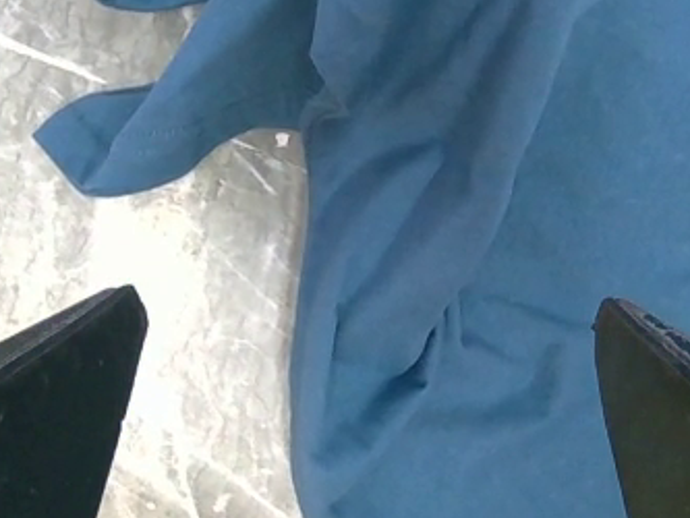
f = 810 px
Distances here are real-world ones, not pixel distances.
<question>how far between point (63, 284) and point (589, 487)
No need to be exact. Tell me briefly.</question>
<answer>Straight-line distance, point (63, 284) to point (589, 487): 25 cm.</answer>
<question>Going by depth from the camera, is point (394, 195) the nearer one relative to point (641, 251)?</question>
<answer>Yes.</answer>
<question>What depth does the camera see point (589, 487) at? No need to be exact. Use a full sentence.</question>
<answer>Point (589, 487) appears at a camera distance of 37 cm.</answer>
<question>Judging from the image, how far is point (570, 301) from point (641, 251)? No need to be exact. Use a full sentence.</question>
<answer>The direct distance between point (570, 301) and point (641, 251) works out to 4 cm.</answer>
